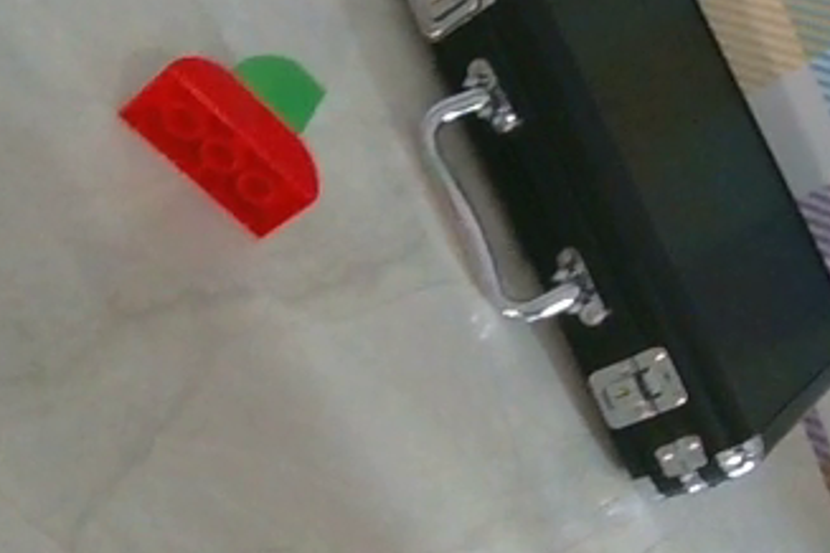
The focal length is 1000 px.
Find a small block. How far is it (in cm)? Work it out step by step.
Position in the image: (224, 143)
Edges: (154, 77), (300, 211)
Size in pixels = sqrt((300 - 154)^2 + (211 - 77)^2) = 198 px
Real size ≈ 6.3 cm
Depth = focal length * real size / size in pixels = 1000 * 6.3 / 198 = 31.8 cm
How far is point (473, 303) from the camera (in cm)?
42.7
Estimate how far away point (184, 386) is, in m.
0.303
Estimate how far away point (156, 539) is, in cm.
27.6
